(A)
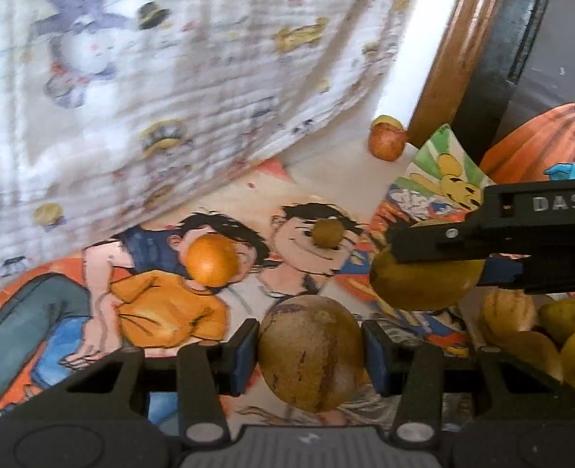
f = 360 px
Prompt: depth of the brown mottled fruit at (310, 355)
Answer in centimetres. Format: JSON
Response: {"result_cm": 12.1}

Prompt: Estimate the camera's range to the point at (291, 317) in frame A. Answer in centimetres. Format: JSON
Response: {"result_cm": 12.9}

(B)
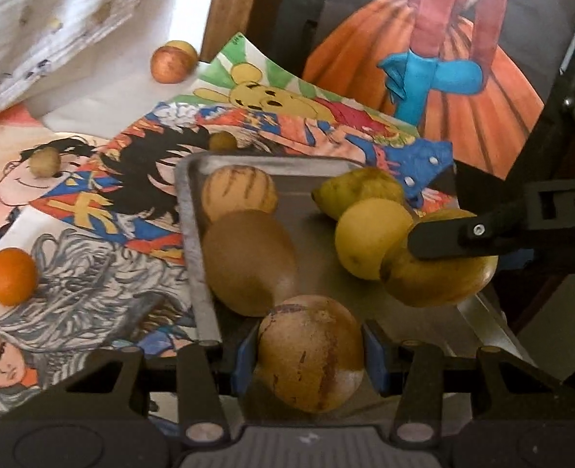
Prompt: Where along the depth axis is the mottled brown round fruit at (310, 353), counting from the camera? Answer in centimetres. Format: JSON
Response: {"result_cm": 12.0}

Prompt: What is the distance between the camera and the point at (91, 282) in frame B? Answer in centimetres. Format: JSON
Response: {"result_cm": 18.7}

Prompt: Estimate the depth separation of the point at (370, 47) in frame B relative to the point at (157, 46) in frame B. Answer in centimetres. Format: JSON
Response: {"result_cm": 18.7}

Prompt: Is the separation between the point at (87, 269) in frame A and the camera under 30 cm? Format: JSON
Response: {"result": true}

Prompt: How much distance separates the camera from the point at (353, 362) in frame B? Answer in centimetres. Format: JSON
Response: {"result_cm": 12.2}

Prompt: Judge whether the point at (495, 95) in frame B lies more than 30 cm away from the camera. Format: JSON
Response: {"result": true}

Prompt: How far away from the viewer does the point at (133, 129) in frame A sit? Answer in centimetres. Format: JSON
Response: {"result_cm": 17.4}

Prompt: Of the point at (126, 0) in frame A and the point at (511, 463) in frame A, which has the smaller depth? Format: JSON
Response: {"result": "point at (511, 463) in frame A"}

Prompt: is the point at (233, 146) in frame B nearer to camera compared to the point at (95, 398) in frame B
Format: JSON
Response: {"result": false}

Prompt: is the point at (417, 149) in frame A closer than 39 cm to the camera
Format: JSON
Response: {"result": false}

